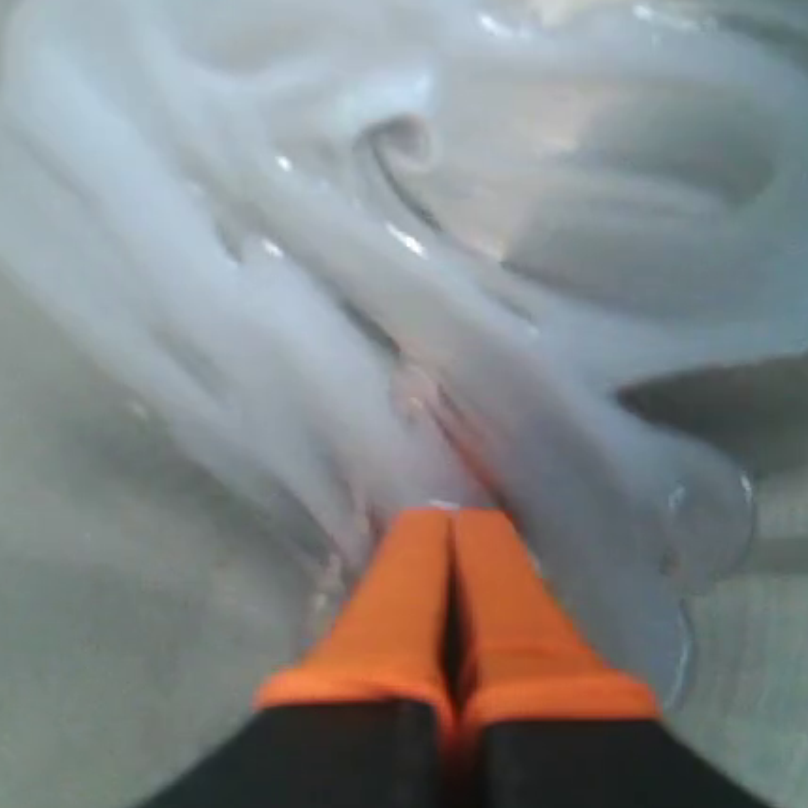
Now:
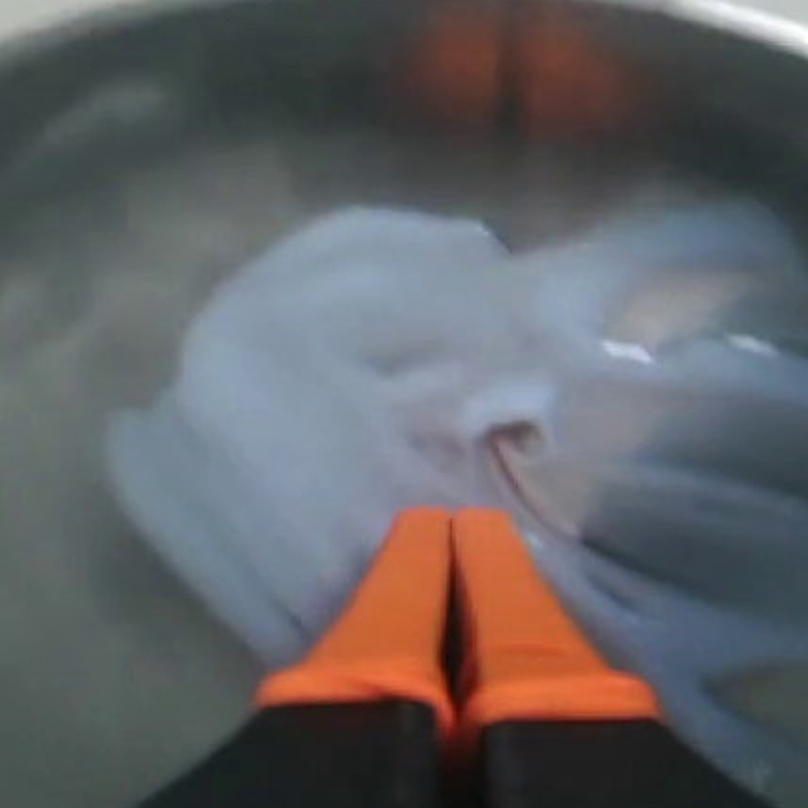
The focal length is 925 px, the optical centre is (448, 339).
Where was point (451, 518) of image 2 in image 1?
moved
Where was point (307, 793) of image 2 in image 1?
on the gripper
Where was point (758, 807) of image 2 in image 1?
on the gripper
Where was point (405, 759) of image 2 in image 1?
on the gripper
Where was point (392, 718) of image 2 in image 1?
on the gripper
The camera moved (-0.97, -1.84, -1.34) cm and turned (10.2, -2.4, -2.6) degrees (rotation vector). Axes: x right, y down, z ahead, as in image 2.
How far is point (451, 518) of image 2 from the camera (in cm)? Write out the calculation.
Match in image 1: it moved, so can't triangulate
Estimated depth ≈ 11.2 cm
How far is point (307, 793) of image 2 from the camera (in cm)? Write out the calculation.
Match in image 1: it moves with the camera, so can't triangulate
Estimated depth ≈ 6.2 cm
